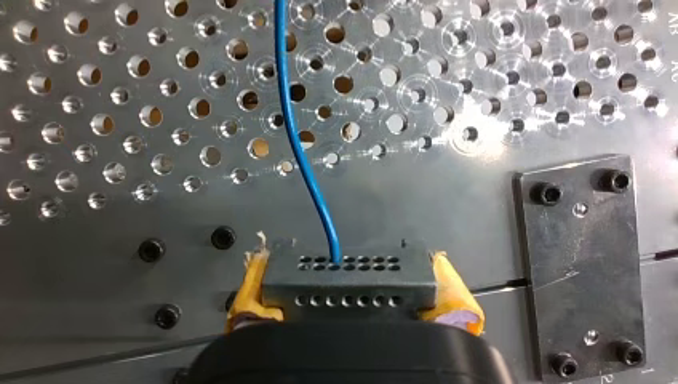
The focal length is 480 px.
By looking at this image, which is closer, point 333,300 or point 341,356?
point 341,356

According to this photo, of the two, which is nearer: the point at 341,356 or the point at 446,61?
the point at 341,356

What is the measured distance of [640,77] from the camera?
0.207 meters

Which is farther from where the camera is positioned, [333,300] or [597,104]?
[597,104]

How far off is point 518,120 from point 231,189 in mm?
126

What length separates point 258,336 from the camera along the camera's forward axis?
81mm

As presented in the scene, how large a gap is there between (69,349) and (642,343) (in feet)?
0.841

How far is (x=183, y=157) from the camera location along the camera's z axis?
201 mm

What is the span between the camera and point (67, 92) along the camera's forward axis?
0.194 metres

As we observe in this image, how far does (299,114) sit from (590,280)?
0.147m

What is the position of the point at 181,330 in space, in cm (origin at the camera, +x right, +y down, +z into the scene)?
(-7.0, 5.5, 21.3)

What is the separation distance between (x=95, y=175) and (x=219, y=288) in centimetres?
7.0

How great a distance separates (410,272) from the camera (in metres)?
0.114

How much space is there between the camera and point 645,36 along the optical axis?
204 millimetres

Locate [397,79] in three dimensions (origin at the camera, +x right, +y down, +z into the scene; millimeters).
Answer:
(23, -53, 201)

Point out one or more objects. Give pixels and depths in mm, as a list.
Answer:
- grey connector (347, 280): 110 mm

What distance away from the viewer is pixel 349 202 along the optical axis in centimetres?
20.8

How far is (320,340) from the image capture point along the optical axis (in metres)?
0.080
